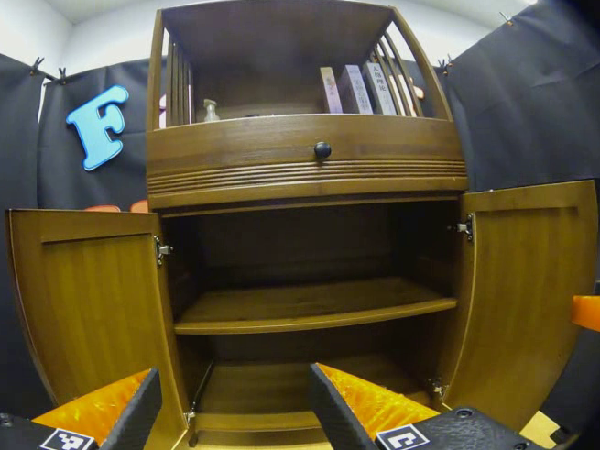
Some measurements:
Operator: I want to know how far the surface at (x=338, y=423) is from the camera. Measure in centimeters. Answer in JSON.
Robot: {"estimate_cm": 9.6}
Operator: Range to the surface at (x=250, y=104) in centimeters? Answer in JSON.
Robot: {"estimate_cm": 75.3}
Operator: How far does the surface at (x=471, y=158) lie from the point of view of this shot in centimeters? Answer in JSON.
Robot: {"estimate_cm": 105.2}
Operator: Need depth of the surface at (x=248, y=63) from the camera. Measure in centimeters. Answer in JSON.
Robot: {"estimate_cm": 70.5}
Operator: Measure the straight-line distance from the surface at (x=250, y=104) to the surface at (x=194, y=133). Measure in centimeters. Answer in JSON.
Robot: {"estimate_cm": 41.7}
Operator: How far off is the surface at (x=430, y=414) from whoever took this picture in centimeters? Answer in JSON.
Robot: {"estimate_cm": 8.4}
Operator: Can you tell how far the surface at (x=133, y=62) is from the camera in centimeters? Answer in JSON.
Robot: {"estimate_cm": 79.7}
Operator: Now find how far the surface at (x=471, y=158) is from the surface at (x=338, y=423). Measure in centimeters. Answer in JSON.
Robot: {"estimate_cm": 126.0}
